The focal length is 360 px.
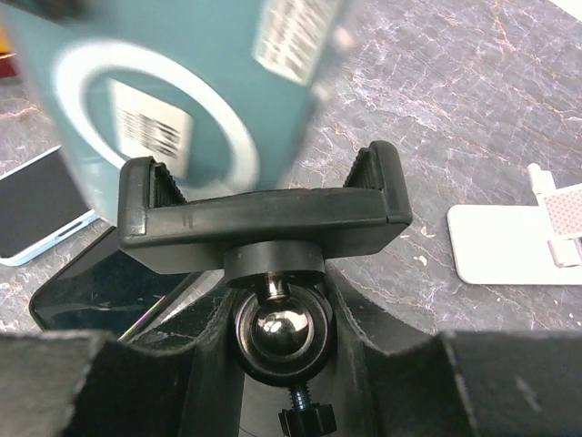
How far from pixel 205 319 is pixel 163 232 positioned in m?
0.023

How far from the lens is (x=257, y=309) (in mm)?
90

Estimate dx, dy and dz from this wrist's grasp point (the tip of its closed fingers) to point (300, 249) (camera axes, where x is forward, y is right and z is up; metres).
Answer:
(-0.060, 0.005, 0.013)

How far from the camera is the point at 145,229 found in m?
0.084

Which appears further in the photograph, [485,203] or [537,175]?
[485,203]

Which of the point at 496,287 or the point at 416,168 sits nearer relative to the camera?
the point at 496,287

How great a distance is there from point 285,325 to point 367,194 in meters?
0.038

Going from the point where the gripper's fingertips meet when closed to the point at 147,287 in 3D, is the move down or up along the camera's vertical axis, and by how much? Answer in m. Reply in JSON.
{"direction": "down", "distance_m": 0.028}

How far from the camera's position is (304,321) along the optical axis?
0.289ft

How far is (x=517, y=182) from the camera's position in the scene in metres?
0.313

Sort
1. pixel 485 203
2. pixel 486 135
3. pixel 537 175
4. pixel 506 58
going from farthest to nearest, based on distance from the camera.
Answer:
pixel 506 58, pixel 486 135, pixel 485 203, pixel 537 175

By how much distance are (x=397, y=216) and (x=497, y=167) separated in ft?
0.935

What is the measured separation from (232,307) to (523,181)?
0.315 meters

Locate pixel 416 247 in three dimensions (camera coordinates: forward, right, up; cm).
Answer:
(28.5, 10.2, -2.2)

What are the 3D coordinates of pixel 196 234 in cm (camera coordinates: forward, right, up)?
(8.5, -2.2, -0.4)

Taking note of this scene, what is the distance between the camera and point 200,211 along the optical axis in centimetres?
8.6

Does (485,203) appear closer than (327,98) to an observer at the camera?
Yes

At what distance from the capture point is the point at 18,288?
260 millimetres

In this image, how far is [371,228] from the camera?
88 mm

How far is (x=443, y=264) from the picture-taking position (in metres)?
0.281

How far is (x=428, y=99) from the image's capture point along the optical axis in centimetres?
34.5

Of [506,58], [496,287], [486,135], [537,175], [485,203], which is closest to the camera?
[537,175]

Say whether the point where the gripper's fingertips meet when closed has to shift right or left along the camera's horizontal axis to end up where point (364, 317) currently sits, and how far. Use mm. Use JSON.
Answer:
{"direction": "right", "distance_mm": 20}

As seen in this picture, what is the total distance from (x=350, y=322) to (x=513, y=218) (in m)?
0.268

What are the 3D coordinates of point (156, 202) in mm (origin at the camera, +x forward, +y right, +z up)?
(91, -34, 4)

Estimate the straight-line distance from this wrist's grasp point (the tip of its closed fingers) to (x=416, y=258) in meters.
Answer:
0.169

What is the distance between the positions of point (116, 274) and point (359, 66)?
0.965 feet
